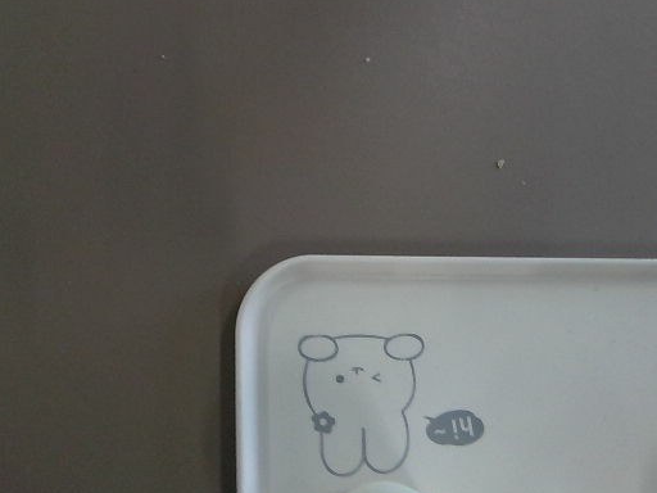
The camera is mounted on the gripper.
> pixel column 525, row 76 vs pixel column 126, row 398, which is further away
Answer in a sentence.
Pixel column 525, row 76 is the more distant one.
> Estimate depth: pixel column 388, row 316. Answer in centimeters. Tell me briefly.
Close to 28.5 centimetres.
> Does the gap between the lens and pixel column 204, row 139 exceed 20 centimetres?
yes
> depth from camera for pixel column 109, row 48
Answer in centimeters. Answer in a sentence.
That's 27.1 centimetres.
